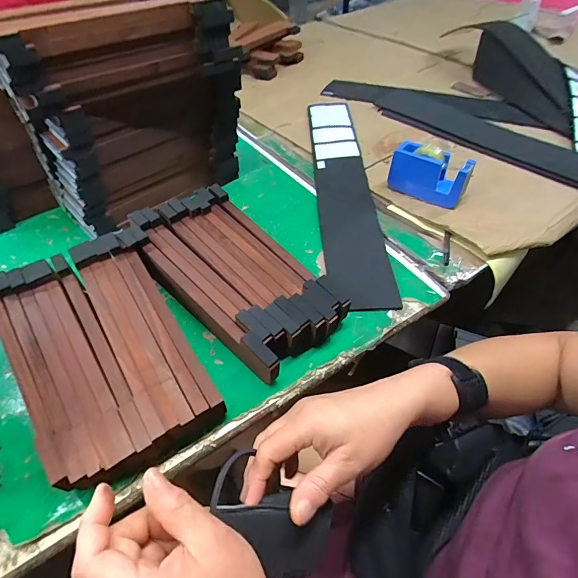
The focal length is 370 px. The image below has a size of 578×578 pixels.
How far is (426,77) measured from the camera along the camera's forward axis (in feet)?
3.297

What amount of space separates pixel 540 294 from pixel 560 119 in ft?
2.618

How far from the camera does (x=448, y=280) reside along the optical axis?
55.3 cm

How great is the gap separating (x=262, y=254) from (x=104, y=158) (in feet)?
0.981

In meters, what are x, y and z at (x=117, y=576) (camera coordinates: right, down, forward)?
(-0.089, 0.149, 0.191)

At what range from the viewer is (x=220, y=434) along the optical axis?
1.359ft

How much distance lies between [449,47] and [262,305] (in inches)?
46.28

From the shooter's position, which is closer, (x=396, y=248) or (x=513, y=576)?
(x=513, y=576)

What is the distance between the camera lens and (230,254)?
1.725ft

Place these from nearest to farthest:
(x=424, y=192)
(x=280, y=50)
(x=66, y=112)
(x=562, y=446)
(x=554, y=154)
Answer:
(x=562, y=446) → (x=66, y=112) → (x=424, y=192) → (x=554, y=154) → (x=280, y=50)

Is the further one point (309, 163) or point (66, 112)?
point (309, 163)

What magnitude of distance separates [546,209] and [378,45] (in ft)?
3.045

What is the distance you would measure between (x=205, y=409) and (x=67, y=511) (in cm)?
16.4

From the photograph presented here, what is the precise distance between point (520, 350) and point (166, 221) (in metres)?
0.484

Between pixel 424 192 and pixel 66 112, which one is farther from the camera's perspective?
pixel 424 192

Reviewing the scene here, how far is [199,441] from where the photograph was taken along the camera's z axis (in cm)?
40.9

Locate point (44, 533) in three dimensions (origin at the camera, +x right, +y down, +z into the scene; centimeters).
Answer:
(-23.5, 23.5, 35.4)

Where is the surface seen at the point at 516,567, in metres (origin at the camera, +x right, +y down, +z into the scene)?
(0.155, 0.190, 0.251)

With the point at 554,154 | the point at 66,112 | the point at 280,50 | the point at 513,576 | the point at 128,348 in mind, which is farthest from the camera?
the point at 280,50

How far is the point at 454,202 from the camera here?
62.9 centimetres

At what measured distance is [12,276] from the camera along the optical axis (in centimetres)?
47.4

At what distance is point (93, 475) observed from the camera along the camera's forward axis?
1.130ft

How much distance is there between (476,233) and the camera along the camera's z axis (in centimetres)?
59.2
